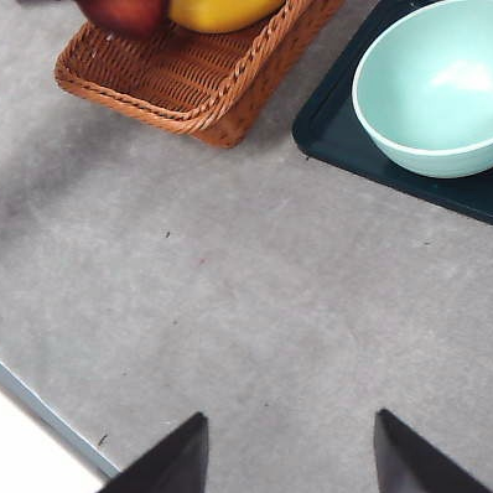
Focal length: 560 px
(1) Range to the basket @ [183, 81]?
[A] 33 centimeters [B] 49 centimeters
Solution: B
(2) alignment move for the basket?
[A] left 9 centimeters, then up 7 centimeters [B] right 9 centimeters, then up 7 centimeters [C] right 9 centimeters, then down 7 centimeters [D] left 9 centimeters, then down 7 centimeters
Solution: A
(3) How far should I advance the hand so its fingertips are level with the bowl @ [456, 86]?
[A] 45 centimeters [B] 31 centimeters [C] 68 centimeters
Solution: B
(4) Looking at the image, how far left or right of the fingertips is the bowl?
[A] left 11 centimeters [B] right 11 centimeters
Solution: B
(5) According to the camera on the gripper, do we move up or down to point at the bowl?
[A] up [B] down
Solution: A
